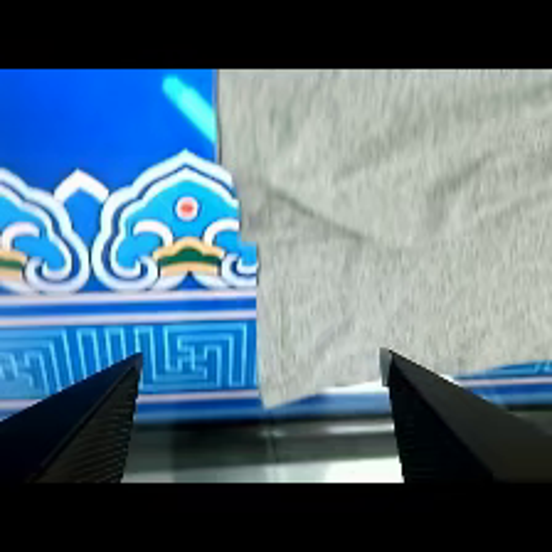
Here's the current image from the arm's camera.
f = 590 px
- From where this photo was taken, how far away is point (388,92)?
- Point (388,92) lies at roughly 0.263 meters from the camera.
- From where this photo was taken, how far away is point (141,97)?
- Point (141,97) lies at roughly 0.261 meters from the camera.
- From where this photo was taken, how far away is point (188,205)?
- Point (188,205) lies at roughly 0.292 meters from the camera.
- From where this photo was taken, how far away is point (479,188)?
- Point (479,188) lies at roughly 0.296 meters from the camera.
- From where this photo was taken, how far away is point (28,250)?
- Point (28,250) lies at roughly 0.297 meters from the camera.
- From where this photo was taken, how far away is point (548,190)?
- Point (548,190) lies at roughly 0.299 meters from the camera.
